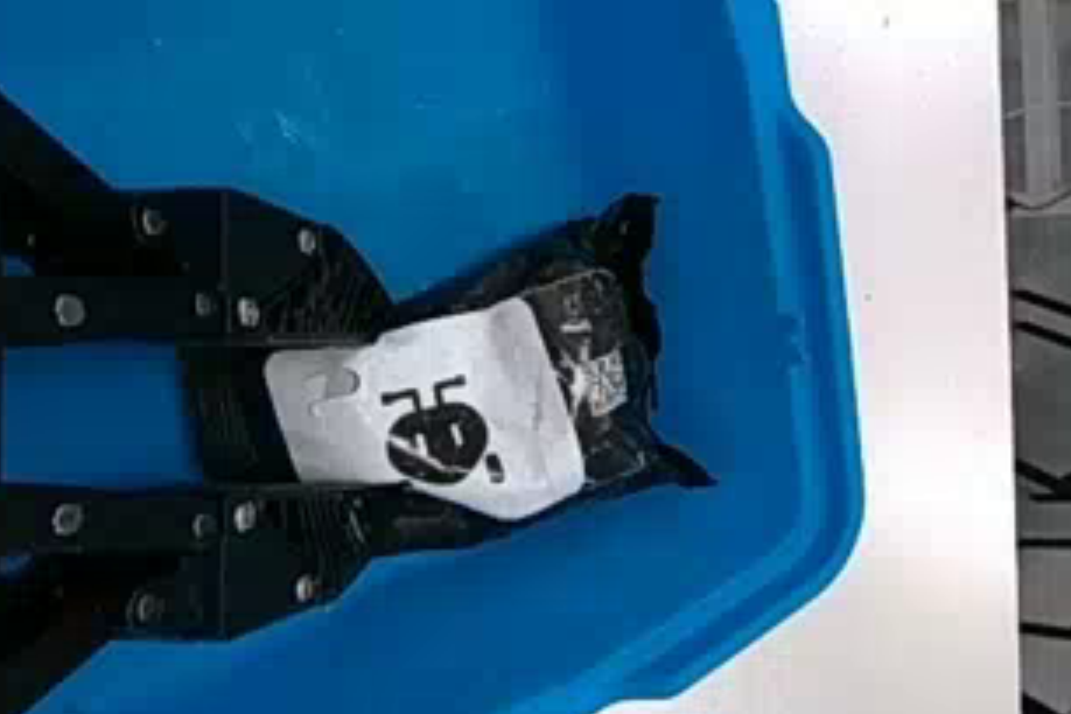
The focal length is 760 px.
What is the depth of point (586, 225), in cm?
21.2
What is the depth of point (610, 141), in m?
0.210
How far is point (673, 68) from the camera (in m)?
0.184
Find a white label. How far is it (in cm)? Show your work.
Pixel: (428, 407)
Edge pixels: (292, 460), (562, 399)
Size in the image = √((562 − 292)² + (460 − 399)²) = 277 px
Physical size ≈ 6.4 cm
Distance from the camera = focal length × physical size / size in the image = 760 × 6.4 / 277 = 17.6 cm
